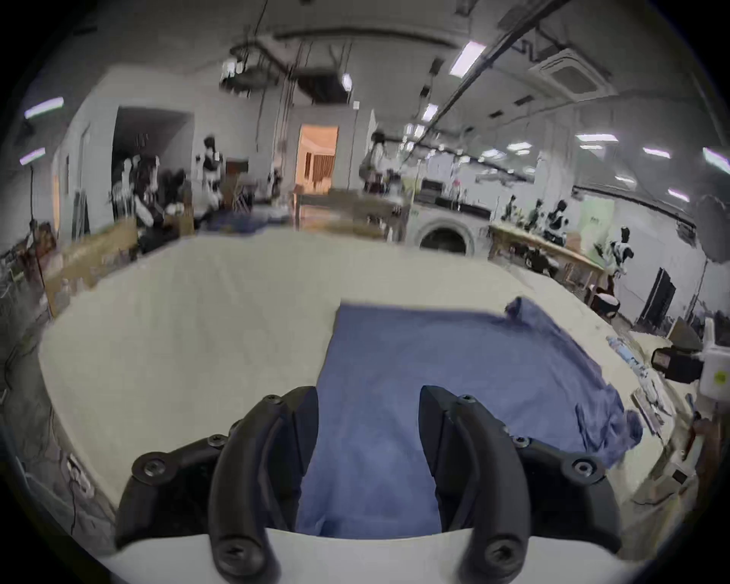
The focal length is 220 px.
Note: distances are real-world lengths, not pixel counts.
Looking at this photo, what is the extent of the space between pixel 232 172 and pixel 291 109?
2.765 meters

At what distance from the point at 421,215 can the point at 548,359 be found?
1.192 meters

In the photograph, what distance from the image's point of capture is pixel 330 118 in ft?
15.625

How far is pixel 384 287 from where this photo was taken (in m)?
0.576

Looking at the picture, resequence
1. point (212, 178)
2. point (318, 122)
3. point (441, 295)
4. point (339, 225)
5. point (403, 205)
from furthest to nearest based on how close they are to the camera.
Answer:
point (318, 122)
point (212, 178)
point (339, 225)
point (403, 205)
point (441, 295)

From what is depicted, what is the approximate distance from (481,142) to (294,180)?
267.11 inches

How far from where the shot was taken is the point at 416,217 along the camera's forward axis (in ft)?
4.483

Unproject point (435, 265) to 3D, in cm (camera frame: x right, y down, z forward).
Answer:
(27.3, -10.3, 80.9)

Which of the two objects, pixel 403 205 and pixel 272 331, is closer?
pixel 272 331

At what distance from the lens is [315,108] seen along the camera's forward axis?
180.92 inches

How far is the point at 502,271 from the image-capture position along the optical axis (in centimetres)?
90.4

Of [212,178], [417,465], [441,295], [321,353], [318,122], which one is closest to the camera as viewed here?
[417,465]

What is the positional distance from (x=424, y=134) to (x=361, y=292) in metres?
8.140

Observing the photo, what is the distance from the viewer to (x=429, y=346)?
1.258ft

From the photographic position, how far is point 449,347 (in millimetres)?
390

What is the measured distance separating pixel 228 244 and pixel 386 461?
835 mm

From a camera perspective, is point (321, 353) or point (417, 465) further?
point (321, 353)

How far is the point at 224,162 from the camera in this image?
12.563ft

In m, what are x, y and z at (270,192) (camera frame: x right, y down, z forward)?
(-1.623, -1.701, 3.224)

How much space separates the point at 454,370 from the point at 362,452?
21.2 centimetres

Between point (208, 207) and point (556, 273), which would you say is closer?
point (208, 207)

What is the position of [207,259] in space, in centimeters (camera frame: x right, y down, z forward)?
(-50.5, -10.7, 57.0)

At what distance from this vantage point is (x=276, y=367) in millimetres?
292
